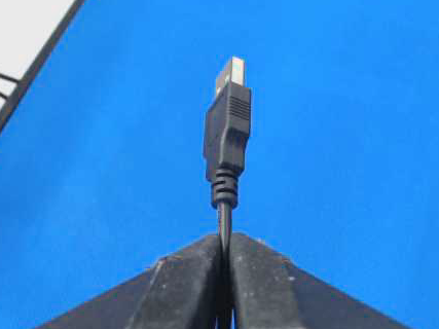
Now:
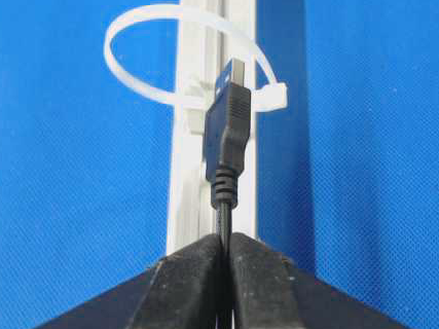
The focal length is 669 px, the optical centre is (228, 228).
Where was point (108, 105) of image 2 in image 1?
out of view
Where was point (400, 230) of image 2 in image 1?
out of view
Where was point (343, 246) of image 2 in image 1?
out of view
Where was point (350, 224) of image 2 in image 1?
out of view
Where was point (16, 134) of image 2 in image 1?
out of view
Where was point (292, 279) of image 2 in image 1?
on the gripper
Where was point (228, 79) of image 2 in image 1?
moved
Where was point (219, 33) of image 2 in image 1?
out of view
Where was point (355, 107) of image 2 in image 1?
out of view
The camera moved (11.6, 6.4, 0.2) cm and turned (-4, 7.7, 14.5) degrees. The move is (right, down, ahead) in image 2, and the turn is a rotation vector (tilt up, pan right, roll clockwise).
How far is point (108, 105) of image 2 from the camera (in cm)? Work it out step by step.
Match in image 1: out of view, so can't triangulate
Depth ≈ 26.9 cm
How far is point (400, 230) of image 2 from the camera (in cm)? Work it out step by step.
Match in image 1: out of view, so can't triangulate
Depth ≈ 24.8 cm
